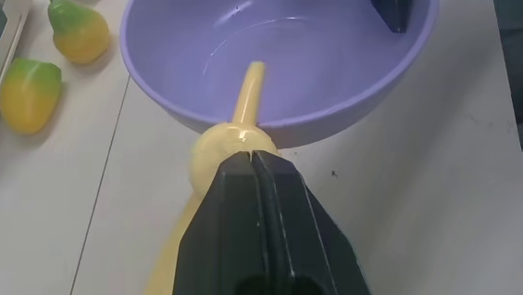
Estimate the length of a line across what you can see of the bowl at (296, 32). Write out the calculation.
Physical span ≈ 13.6 cm
Endpoints: (120, 32), (430, 32)
Apparent span = 430 − 120 = 310 px
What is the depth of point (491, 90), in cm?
33.2
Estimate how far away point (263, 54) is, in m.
0.207
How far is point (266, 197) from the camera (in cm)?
6.9
